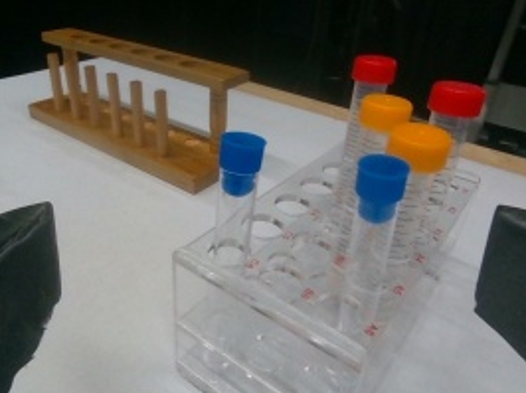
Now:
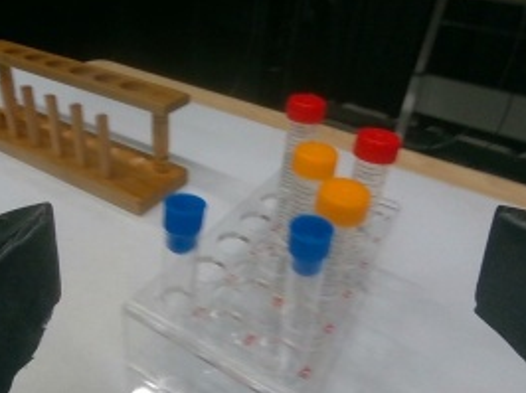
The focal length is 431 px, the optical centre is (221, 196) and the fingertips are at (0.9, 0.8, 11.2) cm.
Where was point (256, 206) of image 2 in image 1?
[317, 173]
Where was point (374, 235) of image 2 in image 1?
[450, 206]
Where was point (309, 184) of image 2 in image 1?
[379, 137]
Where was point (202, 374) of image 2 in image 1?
[255, 328]
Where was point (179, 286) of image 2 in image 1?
[233, 239]
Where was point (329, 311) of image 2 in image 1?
[399, 273]
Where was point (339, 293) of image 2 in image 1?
[410, 257]
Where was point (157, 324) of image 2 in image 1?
[208, 273]
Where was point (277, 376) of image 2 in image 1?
[340, 330]
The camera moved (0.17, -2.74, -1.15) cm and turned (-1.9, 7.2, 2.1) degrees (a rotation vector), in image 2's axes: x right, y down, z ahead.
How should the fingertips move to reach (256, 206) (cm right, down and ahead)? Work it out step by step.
In image 1: (317, 173)
Lens distortion: small
Corrected for the turn = (317, 173) rotated by (1.9, -7.2, -2.1) degrees = (260, 157)
Disparity in y = 157 − 206 = -49 px
Pixels from centre = 157 − 196 = -39 px
Depth = (focal length × move down − pixels from centre × move ahead) ÷ disparity = (431 × (-2.74) − (-39) × (-1.15)) ÷ (-49) = (-1180.94 − 44.85) ÷ (-49) = -1225.79 ÷ (-49) = 25.0 cm
Right of the camera = (x − centre x) × depth ÷ focal length = (256 − 221) × 25.0 ÷ 431 = 2.0 cm
Down from the camera = (y − centre y) × depth ÷ focal length = (206 − 196) × 25.0 ÷ 431 = 0.6 cm
Offset = (right, down, depth) − fingertips = (2.0, 0.6, 25.0) − (0.9, 0.8, 11.2) = (1.1, -0.2, 13.8) cm
Between the fingers? no
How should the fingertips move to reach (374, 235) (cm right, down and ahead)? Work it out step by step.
In image 1: (450, 206)
Lens distortion: small
Corrected for the turn = (450, 206) rotated by (1.9, -7.2, -2.1) degrees = (385, 185)
Disparity in y = 185 − 235 = -50 px
Pixels from centre = 185 − 196 = -11 px
Depth = (focal length × move down − pixels from centre × move ahead) ÷ disparity = (431 × (-2.74) − (-11) × (-1.15)) ÷ (-50) = (-1180.94 − 12.65) ÷ (-50) = -1193.59 ÷ (-50) = 23.9 cm
Right of the camera = (x − centre x) × depth ÷ focal length = (374 − 221) × 23.9 ÷ 431 = 8.5 cm
Down from the camera = (y − centre y) × depth ÷ focal length = (235 − 196) × 23.9 ÷ 431 = 2.2 cm
Offset = (right, down, depth) − fingertips = (8.5, 2.2, 23.9) − (0.9, 0.8, 11.2) = (7.6, 1.4, 12.7) cm
Between the fingers? no
